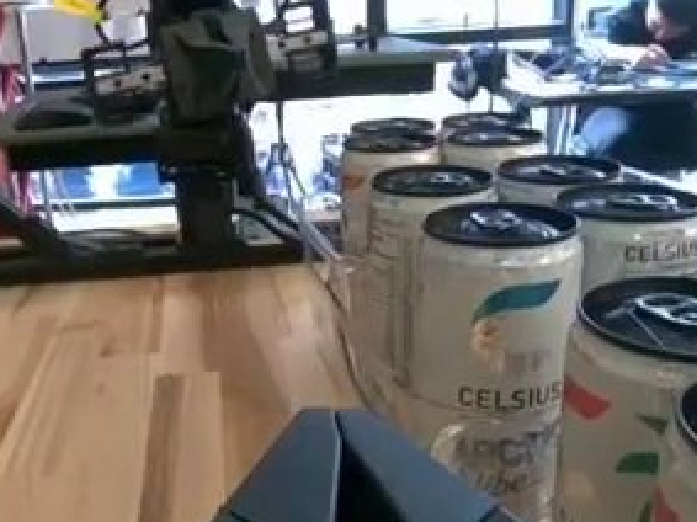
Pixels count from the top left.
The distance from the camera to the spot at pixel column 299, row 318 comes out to 63 cm.
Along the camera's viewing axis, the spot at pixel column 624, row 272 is 30 cm out.
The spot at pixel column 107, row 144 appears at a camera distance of 127 cm.
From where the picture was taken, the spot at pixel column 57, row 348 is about 58 cm away.
